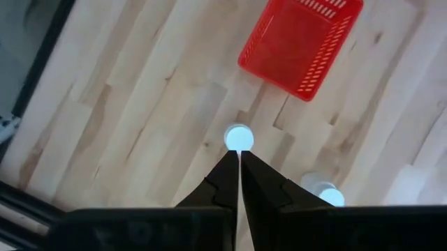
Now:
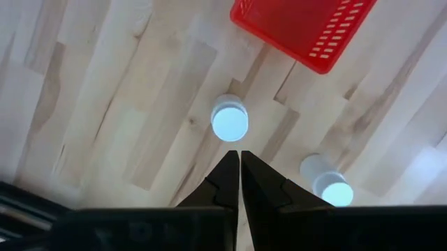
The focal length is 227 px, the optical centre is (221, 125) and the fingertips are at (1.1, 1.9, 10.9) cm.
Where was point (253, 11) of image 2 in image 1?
[254, 59]
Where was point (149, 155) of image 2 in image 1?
[171, 174]
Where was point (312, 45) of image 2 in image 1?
[299, 83]
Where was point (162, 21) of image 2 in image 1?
[186, 68]
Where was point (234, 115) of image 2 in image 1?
[242, 132]
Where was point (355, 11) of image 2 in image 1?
[328, 54]
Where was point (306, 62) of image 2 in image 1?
[295, 93]
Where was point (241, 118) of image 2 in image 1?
[248, 135]
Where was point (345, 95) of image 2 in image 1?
[330, 122]
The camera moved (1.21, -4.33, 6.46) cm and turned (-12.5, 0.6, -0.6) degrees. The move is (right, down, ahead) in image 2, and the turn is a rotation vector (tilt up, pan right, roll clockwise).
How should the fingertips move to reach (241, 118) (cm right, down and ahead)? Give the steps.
Same point in image 1: (248, 135)
Lens distortion: small
Without the rotation = (248, 135) rotated by (12.5, -0.6, 0.6) degrees = (246, 85)
Parallax in y = 85 - 118 = -33 px
Pixels from centre = 85 - 125 = -40 px
Depth = (focal length × move down - pixels from centre × move ahead) / parallax = (227 × (-4.33) - (-40) × 6.46) / (-33) = (-982.91 - (-258.4)) / (-33) = -724.51 / (-33) = 22.0 cm
Right of the camera = (x - centre x) × depth / focal length = (241 - 221) × 22.0 / 227 = 1.9 cm
Down from the camera = (y - centre y) × depth / focal length = (118 - 125) × 22.0 / 227 = -0.7 cm
From the fingertips = (right, down, depth) - fingertips = (1.9, -0.7, 22.0) - (1.1, 1.9, 10.9) = (0.8, -2.6, 11.1) cm
If I closed now, would that point be between the fingertips? no
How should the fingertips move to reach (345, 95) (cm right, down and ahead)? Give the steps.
Same point in image 1: (330, 122)
Lens distortion: small
Without the rotation = (330, 122) rotated by (12.5, -0.6, 0.6) degrees = (330, 73)
Parallax in y = 73 - 95 = -22 px
Pixels from centre = 73 - 125 = -52 px
Depth = (focal length × move down - pixels from centre × move ahead) / parallax = (227 × (-4.33) - (-52) × 6.46) / (-22) = (-982.91 - (-335.92)) / (-22) = -646.99 / (-22) = 29.4 cm
Right of the camera = (x - centre x) × depth / focal length = (345 - 221) × 29.4 / 227 = 16.1 cm
Down from the camera = (y - centre y) × depth / focal length = (95 - 125) × 29.4 / 227 = -3.9 cm
From the fingertips = (right, down, depth) - fingertips = (16.1, -3.9, 29.4) - (1.1, 1.9, 10.9) = (15.0, -5.8, 18.5) cm
If I closed now, would that point be between the fingertips? no
